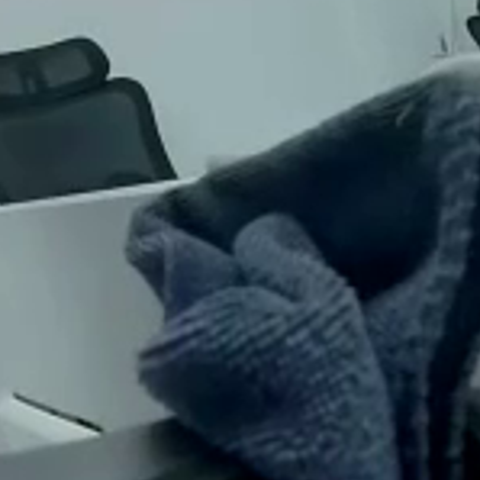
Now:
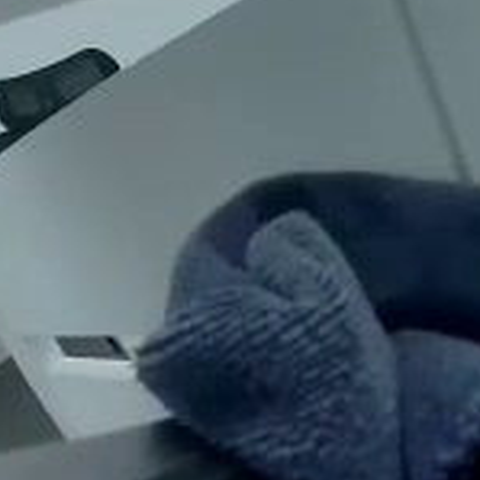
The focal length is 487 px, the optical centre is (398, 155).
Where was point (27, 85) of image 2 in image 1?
[12, 63]
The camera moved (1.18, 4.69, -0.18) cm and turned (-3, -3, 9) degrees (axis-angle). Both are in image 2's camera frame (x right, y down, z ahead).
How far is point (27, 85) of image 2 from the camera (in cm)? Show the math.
In image 1: (12, 63)
Lens distortion: too large to triangulate
Depth: about 108.1 cm
